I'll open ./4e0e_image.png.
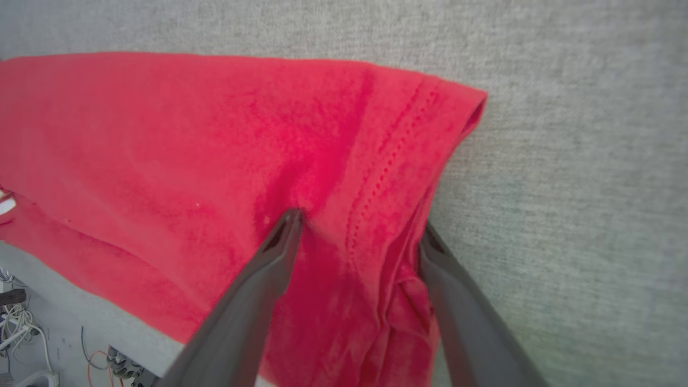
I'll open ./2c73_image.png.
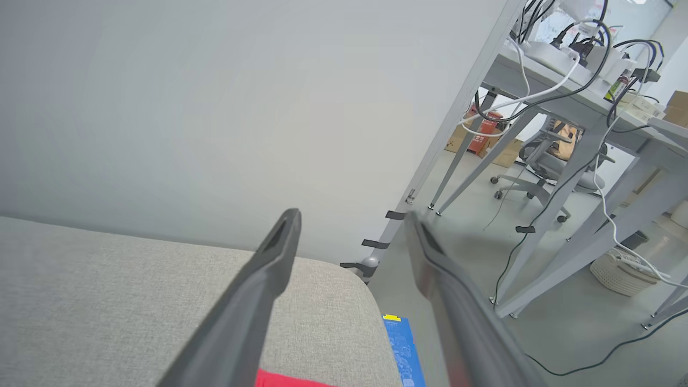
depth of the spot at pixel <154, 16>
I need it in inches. The picture puts the spot at pixel <154, 16> at a depth of 13.9 inches.
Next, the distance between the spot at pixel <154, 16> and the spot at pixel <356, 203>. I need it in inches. The straight-line distance between the spot at pixel <154, 16> and the spot at pixel <356, 203> is 17.7 inches.
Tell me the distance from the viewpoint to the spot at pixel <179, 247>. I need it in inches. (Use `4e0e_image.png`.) The range from the camera to the spot at pixel <179, 247> is 5.3 inches.
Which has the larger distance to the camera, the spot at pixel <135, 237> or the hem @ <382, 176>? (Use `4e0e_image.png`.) Ranking the spot at pixel <135, 237> and the hem @ <382, 176> by depth, the farther comes out as the spot at pixel <135, 237>.
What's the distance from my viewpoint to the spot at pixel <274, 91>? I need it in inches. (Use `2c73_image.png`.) The range from the camera to the spot at pixel <274, 91> is 16.7 inches.
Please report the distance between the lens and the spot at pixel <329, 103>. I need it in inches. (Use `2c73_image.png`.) By my estimate, the spot at pixel <329, 103> is 17.4 inches from the camera.
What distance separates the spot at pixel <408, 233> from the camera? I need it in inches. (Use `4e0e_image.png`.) The camera is separated from the spot at pixel <408, 233> by 3.6 inches.
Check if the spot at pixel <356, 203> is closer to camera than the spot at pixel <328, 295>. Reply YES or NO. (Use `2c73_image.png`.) NO
